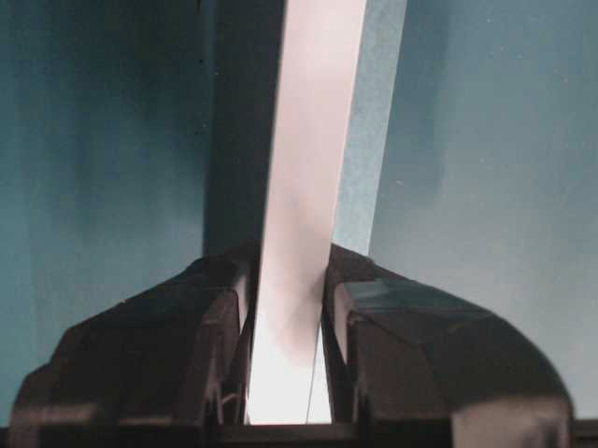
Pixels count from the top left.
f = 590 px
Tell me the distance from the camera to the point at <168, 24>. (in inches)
Maybe 7.5 inches.
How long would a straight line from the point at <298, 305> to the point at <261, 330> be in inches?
approx 0.4 inches
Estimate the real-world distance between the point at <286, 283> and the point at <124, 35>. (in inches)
I get 4.2 inches.
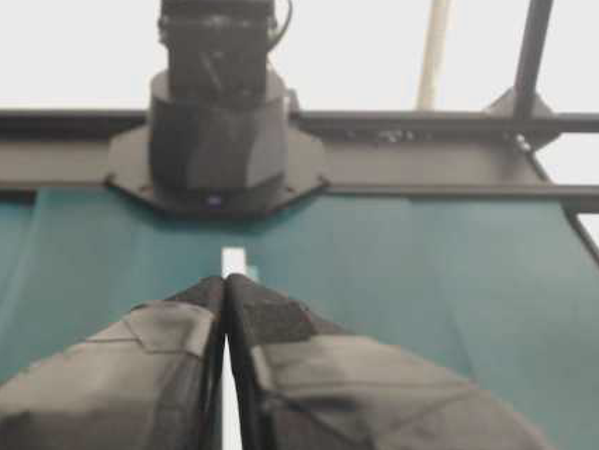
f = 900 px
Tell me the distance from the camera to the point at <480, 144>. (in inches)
Maybe 30.9 inches.
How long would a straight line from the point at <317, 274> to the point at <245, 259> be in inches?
approx 1.9 inches
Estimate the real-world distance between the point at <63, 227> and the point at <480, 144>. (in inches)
I get 14.5 inches.
